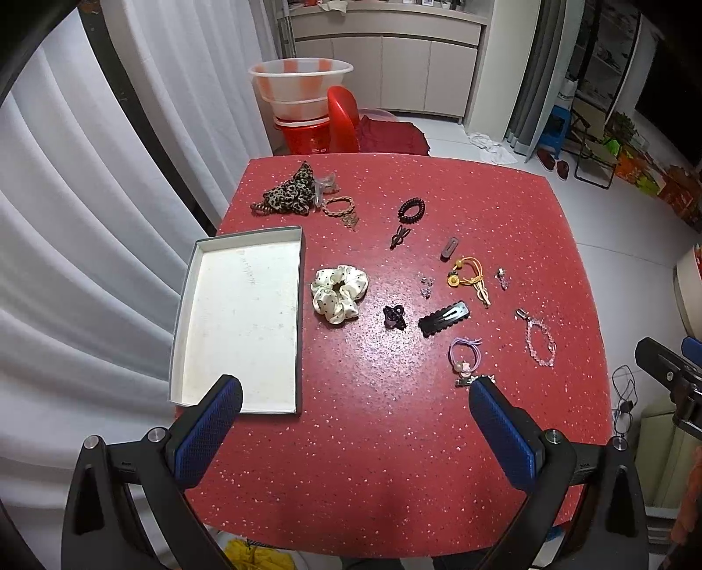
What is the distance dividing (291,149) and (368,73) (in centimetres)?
73.7

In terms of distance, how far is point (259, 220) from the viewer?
19.36 inches

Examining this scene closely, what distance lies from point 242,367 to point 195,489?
0.228 metres

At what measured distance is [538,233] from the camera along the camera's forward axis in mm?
453

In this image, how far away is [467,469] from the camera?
0.297m

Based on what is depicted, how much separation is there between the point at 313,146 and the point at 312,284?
111.1 centimetres

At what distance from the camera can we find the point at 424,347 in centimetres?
37.6

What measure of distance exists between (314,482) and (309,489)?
0.043 ft

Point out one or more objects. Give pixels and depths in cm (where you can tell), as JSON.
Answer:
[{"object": "bead bracelet", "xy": [541, 338]}, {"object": "black coil tie", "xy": [411, 211]}, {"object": "empty white tray", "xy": [239, 325], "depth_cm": 39.8}, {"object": "white dotted scrunchie", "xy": [339, 293], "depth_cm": 39.7}, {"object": "yellow hair tie", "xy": [466, 272]}, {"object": "red chair", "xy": [342, 123], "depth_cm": 76.9}]

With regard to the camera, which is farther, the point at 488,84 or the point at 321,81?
the point at 488,84

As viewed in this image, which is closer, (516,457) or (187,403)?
(516,457)

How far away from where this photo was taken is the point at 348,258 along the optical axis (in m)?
0.443

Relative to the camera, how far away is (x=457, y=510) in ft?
0.889

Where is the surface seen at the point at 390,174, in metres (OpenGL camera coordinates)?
(0.080, 0.264, -0.530)

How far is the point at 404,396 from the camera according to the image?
0.348 meters

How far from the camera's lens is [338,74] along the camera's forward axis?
84.2cm

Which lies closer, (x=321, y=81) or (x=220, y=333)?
(x=220, y=333)

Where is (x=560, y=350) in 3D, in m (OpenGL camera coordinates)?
(0.351, -0.089, -0.354)
